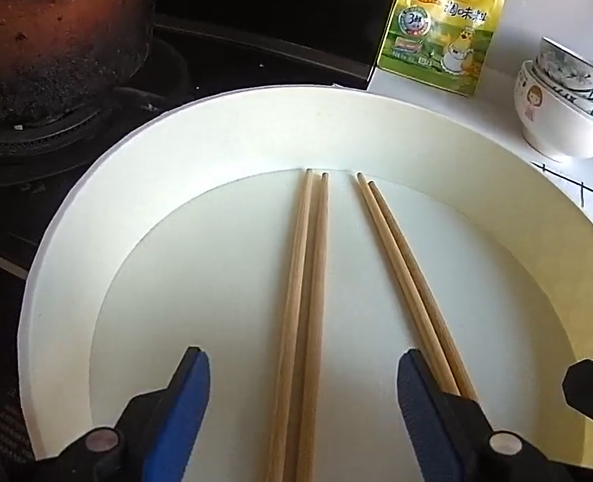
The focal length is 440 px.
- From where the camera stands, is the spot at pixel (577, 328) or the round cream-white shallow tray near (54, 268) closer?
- the round cream-white shallow tray near (54, 268)
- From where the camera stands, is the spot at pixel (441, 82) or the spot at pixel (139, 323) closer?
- the spot at pixel (139, 323)
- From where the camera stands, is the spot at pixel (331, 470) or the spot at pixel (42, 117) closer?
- the spot at pixel (331, 470)
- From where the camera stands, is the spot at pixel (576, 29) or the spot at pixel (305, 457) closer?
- the spot at pixel (305, 457)
